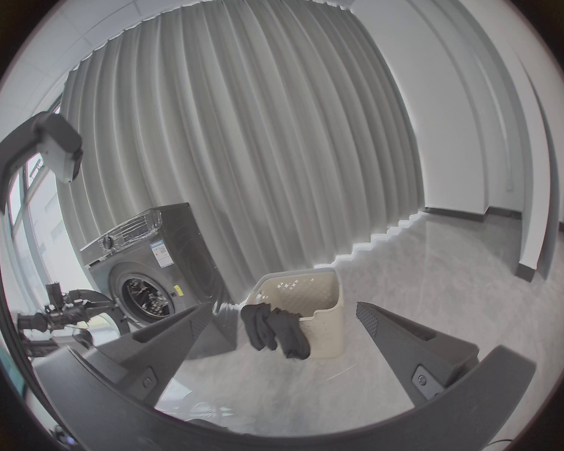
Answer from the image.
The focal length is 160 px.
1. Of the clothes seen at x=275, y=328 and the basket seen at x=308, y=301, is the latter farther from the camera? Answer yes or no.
Yes.
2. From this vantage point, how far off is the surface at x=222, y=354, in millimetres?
698 millimetres.
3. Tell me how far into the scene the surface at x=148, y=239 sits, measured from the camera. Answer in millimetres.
513 millimetres.
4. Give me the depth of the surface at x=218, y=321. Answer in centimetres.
68.7 centimetres.
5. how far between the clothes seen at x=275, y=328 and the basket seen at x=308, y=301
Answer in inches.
12.6 inches.
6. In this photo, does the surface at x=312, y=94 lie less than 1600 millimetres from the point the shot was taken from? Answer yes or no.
Yes.
